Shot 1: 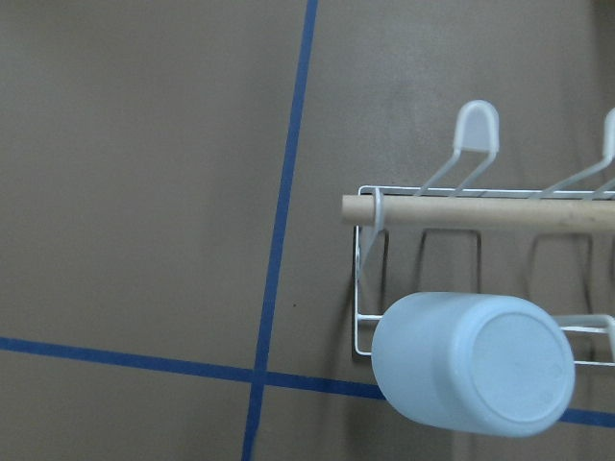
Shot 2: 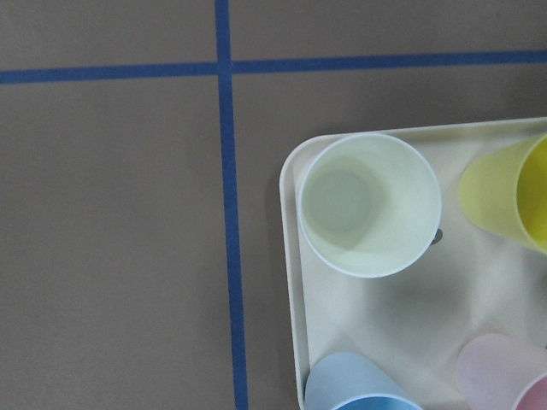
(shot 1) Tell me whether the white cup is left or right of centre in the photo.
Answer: right
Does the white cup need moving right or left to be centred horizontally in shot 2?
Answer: left
